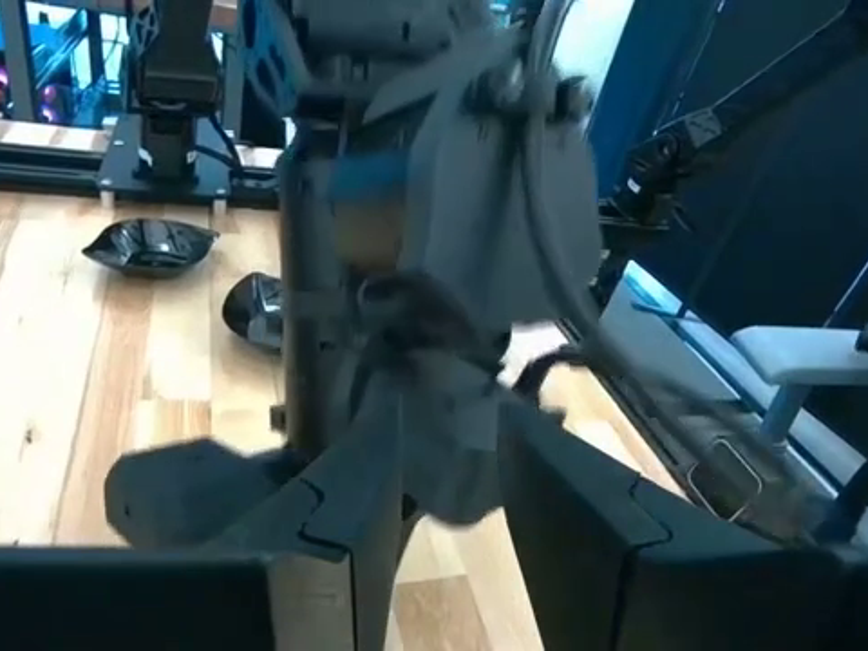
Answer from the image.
Prompt: Camera distance of the glossy black leaf-shaped mini plate near 149,246? Reply in plain English.
Response: Looks like 47.7 cm.

Prompt: What does the glossy black leaf-shaped mini plate near 149,246 measure lengthwise? Reply in plain English.
Response: Estimated 9.6 cm.

